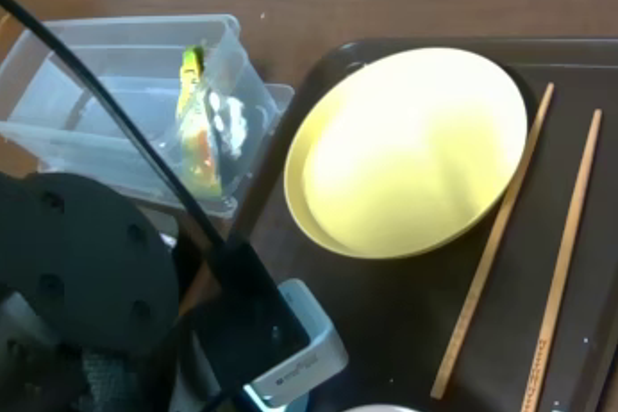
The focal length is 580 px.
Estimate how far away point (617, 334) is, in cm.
32.3
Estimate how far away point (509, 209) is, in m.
0.382
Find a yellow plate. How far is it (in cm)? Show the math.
Location: (406, 148)
Edge pixels: (291, 212), (521, 97)
Apparent size = sqrt((521 - 291)^2 + (212 - 97)^2) = 257 px
True size: about 18.3 cm
Depth = focal length * true size / apparent size = 580 * 18.3 / 257 = 41.3 cm
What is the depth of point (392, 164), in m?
0.442
